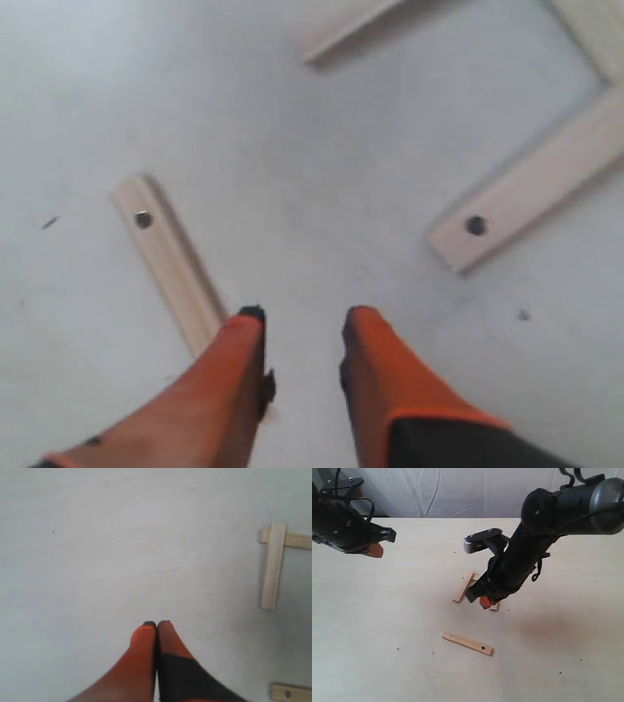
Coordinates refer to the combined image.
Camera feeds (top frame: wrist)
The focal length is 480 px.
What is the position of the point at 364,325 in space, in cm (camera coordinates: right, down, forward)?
(1.2, 2.4, 10.4)

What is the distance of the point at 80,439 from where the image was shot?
22.4 centimetres

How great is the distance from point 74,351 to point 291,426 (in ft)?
0.34

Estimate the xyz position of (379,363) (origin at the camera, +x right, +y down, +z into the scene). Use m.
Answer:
(0.012, 0.028, 0.089)

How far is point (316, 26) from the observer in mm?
189

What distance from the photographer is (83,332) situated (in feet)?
0.72

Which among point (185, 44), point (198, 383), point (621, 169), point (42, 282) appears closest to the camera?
point (198, 383)

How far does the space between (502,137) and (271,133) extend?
9.0 centimetres

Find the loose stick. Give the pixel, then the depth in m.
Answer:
(167, 257), 0.210 m

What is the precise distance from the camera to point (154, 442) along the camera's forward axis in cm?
6.3

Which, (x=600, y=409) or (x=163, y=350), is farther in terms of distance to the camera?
(x=163, y=350)

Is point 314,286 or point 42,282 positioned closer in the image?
point 314,286

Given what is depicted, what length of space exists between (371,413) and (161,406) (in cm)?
3.9

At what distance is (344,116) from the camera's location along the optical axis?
0.19 m

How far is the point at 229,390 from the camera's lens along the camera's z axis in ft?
0.26

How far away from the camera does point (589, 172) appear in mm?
177

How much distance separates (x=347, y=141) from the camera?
19.3cm

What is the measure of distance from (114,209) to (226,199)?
5.2 cm
